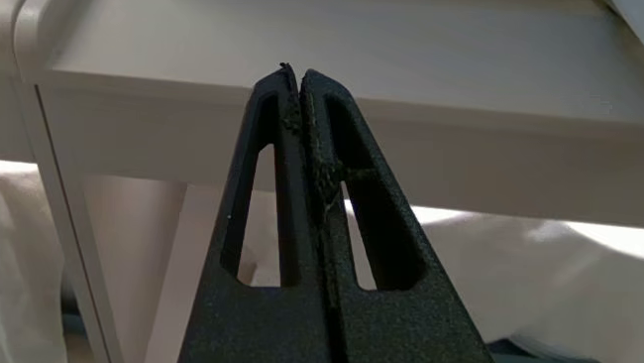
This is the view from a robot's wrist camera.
Looking at this photo, what's the depth of point (x=631, y=260)?
A. 650 millimetres B. 346 millimetres
A.
Can you tell how far point (x=613, y=99) is from the camera?
A. 212 millimetres B. 404 millimetres C. 770 millimetres
B.
Compute the depth of point (x=54, y=351) in camera coordinates.
A. 742 millimetres B. 1277 millimetres C. 3782 millimetres D. 2198 millimetres
A.
Estimate the true distance between point (x=97, y=188) and point (x=606, y=119).
A. 252 millimetres B. 366 millimetres C. 120 millimetres D. 174 millimetres
B.
How far does the camera sit from point (x=97, y=188)?
A. 168 millimetres B. 508 millimetres C. 292 millimetres
B.
Find the real distance, not the image one, between point (x=613, y=99) and point (x=54, y=351).
A. 437 millimetres B. 641 millimetres
B.
Does point (x=375, y=13) lie beyond 840 millimetres of the camera?
A. No B. Yes
A.
